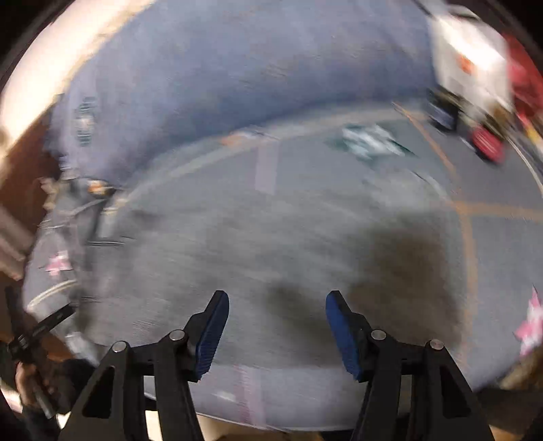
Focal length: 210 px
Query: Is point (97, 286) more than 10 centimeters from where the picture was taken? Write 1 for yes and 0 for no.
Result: 1
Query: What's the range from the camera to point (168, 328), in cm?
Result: In this image, the depth of point (168, 328) is roughly 17.9 centimeters.
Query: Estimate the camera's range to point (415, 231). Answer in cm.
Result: The distance between the lens and point (415, 231) is 15.3 centimeters.
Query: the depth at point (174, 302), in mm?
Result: Point (174, 302) sits 193 millimeters from the camera.
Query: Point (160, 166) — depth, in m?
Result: The distance from the camera to point (160, 166) is 0.392 meters.
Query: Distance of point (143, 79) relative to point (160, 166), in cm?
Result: Straight-line distance, point (160, 166) to point (143, 79): 21.7 centimeters.
